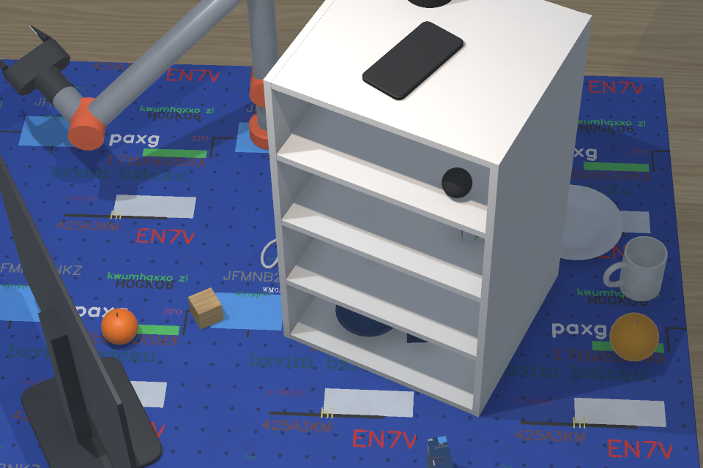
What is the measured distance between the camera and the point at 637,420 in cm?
253.6

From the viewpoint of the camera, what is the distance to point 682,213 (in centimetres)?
379.0

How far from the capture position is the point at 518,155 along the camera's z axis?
2169 millimetres

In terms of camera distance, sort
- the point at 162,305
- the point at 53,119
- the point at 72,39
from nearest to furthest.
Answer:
the point at 162,305 < the point at 53,119 < the point at 72,39

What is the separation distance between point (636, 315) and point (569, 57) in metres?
0.532

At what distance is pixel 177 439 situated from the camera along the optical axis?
2.527 metres

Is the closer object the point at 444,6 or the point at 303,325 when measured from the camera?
the point at 444,6

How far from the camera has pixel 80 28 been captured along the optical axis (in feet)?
13.880

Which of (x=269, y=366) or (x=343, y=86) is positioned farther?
(x=269, y=366)

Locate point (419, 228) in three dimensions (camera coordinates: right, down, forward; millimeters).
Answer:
(102, -8, 2404)

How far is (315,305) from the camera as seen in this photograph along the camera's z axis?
2.678 metres

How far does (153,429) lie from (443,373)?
18.43 inches

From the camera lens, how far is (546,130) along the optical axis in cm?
227.0

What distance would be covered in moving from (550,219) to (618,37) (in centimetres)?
178.1

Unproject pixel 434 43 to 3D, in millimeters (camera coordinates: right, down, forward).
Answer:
(115, -263, 2230)

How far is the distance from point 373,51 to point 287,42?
1.978m

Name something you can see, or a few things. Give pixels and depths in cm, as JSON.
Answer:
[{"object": "phone", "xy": [412, 60], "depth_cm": 220.9}, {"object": "monitor", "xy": [86, 387], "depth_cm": 236.0}]

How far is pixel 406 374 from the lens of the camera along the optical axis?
258.5cm
